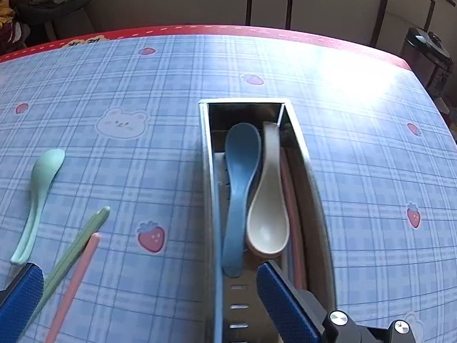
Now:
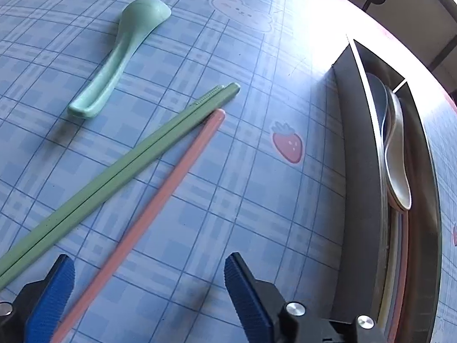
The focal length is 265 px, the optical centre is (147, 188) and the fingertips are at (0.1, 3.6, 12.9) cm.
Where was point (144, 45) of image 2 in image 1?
[50, 195]
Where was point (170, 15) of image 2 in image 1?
[64, 159]
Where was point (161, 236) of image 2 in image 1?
[72, 322]
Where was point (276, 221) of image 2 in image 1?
[144, 299]
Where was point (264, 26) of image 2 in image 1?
[138, 129]
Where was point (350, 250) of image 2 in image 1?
[208, 306]
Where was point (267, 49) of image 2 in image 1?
[138, 154]
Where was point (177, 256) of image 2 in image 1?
[82, 332]
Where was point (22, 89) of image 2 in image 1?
out of view
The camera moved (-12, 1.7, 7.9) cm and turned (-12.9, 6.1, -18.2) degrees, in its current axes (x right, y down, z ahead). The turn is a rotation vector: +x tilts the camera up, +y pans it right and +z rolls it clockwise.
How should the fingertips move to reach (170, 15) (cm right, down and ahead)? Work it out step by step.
In image 1: (64, 159)
Lens distortion: too large to triangulate
Depth: about 19.3 cm
Right of the camera: about 2.1 cm
Down from the camera: about -15.0 cm
Offset = (right, down, depth) - fingertips = (2.1, -15.0, 19.3) - (0.1, 3.6, 12.9) = (2.0, -18.6, 6.4) cm
Between the fingers? no
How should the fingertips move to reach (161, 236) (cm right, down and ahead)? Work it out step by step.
In image 1: (72, 322)
Lens distortion: too large to triangulate
Depth: about 13.3 cm
Right of the camera = (x - centre x) * depth / focal length = (161 - 147) * 13.3 / 265 = 0.7 cm
Down from the camera = (y - centre y) * depth / focal length = (236 - 188) * 13.3 / 265 = 2.4 cm
Offset = (right, down, depth) - fingertips = (0.7, 2.4, 13.3) - (0.1, 3.6, 12.9) = (0.6, -1.2, 0.4) cm
Between the fingers? maybe
